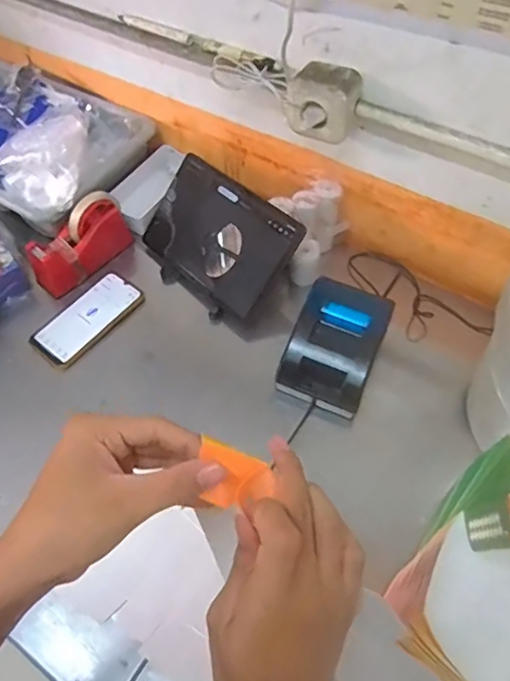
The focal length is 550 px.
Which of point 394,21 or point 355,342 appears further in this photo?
point 355,342

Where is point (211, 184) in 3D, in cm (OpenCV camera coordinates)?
(-6.6, -23.9, 82.6)

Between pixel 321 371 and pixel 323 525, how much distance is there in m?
0.372

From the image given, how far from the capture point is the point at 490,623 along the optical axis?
540mm

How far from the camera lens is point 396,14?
0.586 m

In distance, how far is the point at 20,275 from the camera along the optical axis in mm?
832

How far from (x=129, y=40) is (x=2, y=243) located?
37.0 cm

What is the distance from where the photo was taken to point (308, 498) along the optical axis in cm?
35.0

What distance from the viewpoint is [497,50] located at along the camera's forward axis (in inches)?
22.07

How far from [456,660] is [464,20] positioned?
624 millimetres

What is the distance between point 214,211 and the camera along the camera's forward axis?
2.693 feet

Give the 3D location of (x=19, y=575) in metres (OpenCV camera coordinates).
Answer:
(-0.133, 0.132, 0.311)

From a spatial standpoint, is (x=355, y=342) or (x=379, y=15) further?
(x=355, y=342)

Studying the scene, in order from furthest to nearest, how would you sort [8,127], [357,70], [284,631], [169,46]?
[8,127], [169,46], [357,70], [284,631]

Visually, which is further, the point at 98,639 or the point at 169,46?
the point at 169,46

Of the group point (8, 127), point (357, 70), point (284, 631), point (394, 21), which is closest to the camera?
point (284, 631)

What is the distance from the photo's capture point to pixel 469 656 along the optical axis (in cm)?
53.6

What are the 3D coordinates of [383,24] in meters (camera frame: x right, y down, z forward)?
(0.144, -0.355, 0.606)

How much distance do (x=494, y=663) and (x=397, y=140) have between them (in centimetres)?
56.6

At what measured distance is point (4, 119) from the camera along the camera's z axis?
911 mm

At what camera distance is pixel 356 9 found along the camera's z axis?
24.06 inches

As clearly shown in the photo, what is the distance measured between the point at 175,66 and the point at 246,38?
15.5cm

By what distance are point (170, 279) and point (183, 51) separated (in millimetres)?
336
